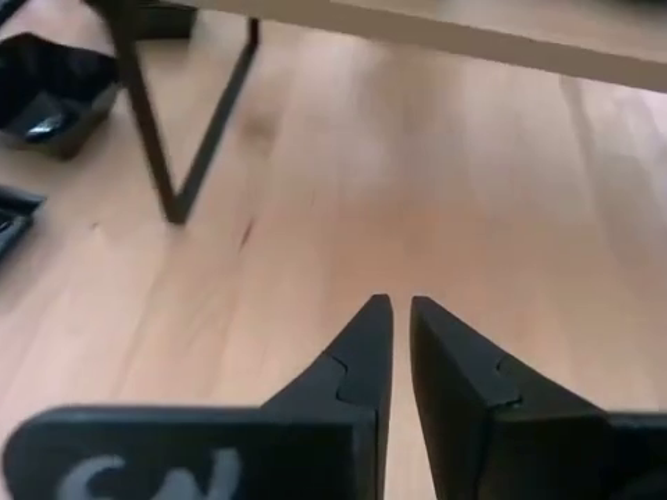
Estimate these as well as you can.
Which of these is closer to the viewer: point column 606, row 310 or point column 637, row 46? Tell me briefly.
point column 637, row 46
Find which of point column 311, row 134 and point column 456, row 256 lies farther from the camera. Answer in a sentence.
I'd go with point column 311, row 134.
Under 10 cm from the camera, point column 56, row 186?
No.
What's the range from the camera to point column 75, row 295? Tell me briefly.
24.4 cm.
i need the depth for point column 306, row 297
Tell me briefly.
Maybe 25.3 cm.
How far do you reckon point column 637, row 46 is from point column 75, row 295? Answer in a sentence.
It's about 28.3 cm.
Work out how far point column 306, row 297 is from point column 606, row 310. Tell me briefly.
Somewhere around 17.9 cm.
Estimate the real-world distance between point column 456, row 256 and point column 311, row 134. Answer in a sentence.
It comes to 13.8 cm.
